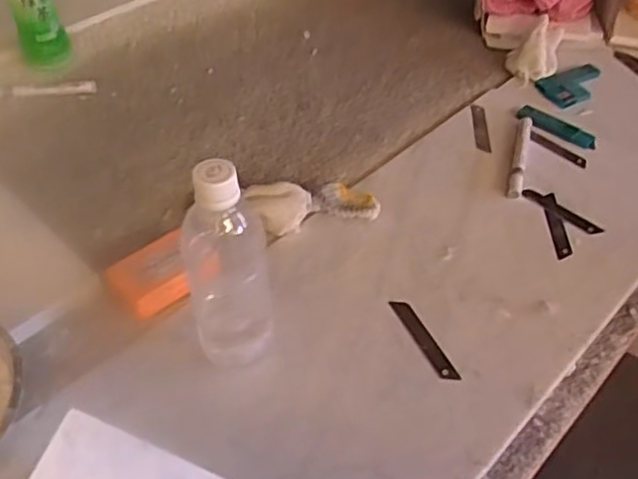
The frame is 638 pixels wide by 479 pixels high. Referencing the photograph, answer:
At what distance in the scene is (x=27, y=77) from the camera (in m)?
0.908

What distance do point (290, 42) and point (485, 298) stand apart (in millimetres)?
538

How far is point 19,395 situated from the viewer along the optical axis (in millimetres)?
519

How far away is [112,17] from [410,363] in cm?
72.6

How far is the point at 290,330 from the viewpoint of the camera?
0.614 metres

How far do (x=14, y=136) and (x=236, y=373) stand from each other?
45.9cm

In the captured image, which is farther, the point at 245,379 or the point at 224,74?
the point at 224,74

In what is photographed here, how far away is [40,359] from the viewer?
1.965 ft

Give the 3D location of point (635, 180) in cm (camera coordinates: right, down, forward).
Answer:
(37.3, -6.9, 78.0)

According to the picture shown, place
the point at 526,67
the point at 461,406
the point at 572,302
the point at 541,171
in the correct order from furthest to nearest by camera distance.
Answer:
the point at 526,67
the point at 541,171
the point at 572,302
the point at 461,406

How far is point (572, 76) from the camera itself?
911 millimetres

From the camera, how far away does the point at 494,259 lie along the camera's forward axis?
0.677 meters

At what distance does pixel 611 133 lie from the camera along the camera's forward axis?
83.4 cm

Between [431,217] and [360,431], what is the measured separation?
10.42 inches

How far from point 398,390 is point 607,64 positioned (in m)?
0.628

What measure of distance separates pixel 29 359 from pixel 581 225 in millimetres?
566

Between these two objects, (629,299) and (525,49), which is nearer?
(629,299)

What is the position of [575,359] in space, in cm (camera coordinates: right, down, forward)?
(23.4, 10.8, 60.3)

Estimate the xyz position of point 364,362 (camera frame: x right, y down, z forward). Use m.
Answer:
(0.041, 0.109, 0.594)

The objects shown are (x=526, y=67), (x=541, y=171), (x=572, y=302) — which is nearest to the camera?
(x=572, y=302)

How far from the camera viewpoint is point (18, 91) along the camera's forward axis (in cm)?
88.6

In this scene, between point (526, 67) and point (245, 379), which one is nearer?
point (245, 379)

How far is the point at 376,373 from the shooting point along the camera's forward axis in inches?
23.11
